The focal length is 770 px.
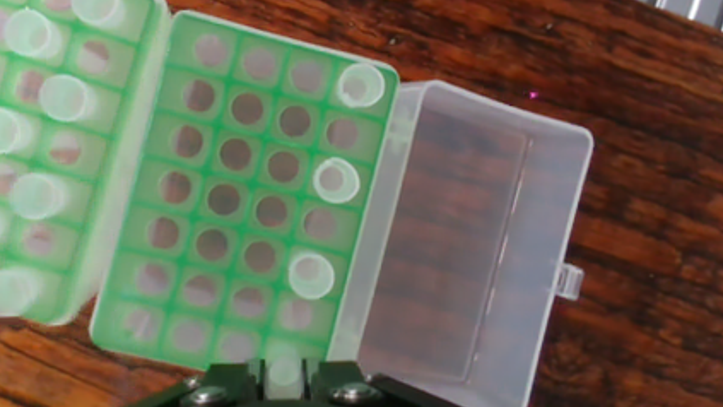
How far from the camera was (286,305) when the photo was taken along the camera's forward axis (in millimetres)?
272

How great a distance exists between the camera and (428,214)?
408 mm

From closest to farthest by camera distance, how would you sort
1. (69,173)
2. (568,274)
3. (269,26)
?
(69,173), (269,26), (568,274)

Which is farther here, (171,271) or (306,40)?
(306,40)

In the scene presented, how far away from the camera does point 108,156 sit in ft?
0.85

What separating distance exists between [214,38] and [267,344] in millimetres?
109

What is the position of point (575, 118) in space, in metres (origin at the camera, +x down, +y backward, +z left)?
(-0.045, -0.420, -0.113)

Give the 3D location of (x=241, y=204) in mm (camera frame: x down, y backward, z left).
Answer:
(0, -268, 42)

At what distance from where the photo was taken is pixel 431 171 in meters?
0.41

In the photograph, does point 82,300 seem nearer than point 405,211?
Yes

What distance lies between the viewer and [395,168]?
284 mm

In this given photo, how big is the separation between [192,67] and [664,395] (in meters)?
0.32

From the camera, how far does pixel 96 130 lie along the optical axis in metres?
0.26

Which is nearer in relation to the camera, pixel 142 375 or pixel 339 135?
pixel 339 135

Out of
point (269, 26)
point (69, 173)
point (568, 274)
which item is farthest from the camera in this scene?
point (568, 274)

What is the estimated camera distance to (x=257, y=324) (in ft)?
0.89

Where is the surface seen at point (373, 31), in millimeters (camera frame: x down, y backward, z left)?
(-91, -404, -6)

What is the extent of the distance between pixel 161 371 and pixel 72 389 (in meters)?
0.05

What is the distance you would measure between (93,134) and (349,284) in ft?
0.34

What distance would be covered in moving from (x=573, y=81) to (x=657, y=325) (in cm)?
13.9

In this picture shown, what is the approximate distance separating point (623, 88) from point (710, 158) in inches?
2.39

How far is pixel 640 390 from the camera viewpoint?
43.6 cm

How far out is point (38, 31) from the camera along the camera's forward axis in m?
0.24
